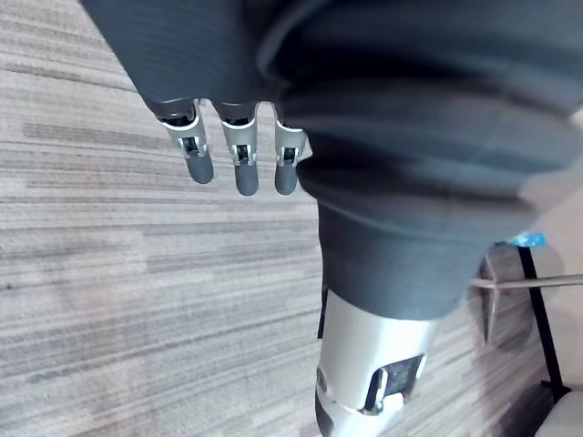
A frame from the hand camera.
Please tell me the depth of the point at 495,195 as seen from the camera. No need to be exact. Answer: approximately 60 mm
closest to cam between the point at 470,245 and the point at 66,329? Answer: the point at 470,245
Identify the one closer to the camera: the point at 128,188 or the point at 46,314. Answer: the point at 46,314
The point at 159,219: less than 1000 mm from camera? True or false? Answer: true
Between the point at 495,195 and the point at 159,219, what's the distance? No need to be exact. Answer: approximately 559 mm
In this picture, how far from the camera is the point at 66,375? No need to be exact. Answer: approximately 421 mm
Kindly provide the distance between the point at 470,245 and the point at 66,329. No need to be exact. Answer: approximately 566 mm
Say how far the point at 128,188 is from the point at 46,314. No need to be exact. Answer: approximately 235 mm
